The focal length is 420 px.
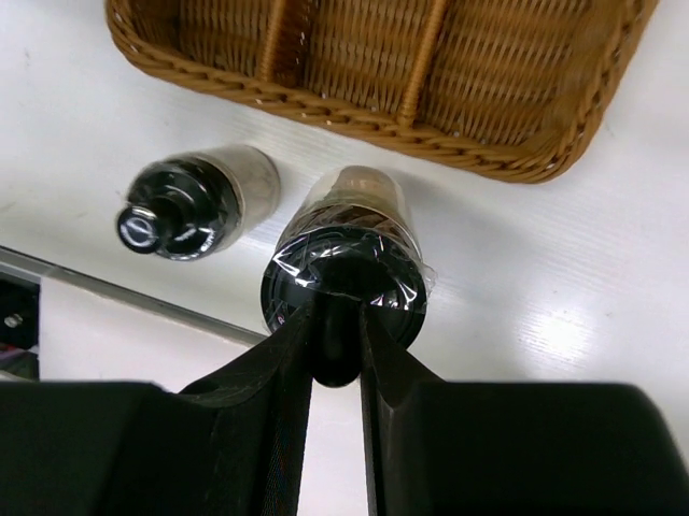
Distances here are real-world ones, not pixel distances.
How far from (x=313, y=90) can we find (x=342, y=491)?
0.28 m

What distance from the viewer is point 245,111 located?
12.34 inches

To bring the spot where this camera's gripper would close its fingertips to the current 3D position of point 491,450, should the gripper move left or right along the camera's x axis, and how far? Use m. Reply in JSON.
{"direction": "right", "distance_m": 0.016}

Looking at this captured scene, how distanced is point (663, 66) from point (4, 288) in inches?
21.84

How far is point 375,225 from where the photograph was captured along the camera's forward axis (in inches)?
6.49

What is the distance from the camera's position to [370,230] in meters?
0.16

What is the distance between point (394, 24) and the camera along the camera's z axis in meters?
0.28

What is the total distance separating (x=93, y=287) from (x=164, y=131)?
16.0 centimetres

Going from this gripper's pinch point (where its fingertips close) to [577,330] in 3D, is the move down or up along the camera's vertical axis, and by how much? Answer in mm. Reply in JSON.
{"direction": "down", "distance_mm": 42}

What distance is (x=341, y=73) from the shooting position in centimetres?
29.2

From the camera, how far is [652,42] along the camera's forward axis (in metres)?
0.27

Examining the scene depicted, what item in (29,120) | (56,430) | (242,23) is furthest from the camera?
(29,120)

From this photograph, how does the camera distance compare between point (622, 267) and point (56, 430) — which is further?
point (622, 267)

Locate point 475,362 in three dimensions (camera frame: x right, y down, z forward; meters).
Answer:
(0.103, 0.092, 0.357)

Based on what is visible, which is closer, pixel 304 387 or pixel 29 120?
pixel 304 387

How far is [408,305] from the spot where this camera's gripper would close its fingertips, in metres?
0.03

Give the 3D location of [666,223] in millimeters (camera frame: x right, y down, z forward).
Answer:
(227, -23, 303)

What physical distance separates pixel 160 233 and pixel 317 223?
0.09 metres

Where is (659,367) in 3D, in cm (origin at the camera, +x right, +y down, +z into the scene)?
(24.7, 9.1, 33.8)

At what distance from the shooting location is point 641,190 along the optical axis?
29.8 centimetres

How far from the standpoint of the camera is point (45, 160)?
34.5 cm

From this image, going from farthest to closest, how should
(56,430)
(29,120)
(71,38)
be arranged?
(29,120) > (71,38) > (56,430)

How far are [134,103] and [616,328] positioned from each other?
41.6 cm

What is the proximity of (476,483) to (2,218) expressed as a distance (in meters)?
0.47

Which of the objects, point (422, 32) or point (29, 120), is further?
point (29, 120)

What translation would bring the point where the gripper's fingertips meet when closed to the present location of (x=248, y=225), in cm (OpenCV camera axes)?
(-6.2, -3.8, 12.1)

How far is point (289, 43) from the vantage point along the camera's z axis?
0.847ft
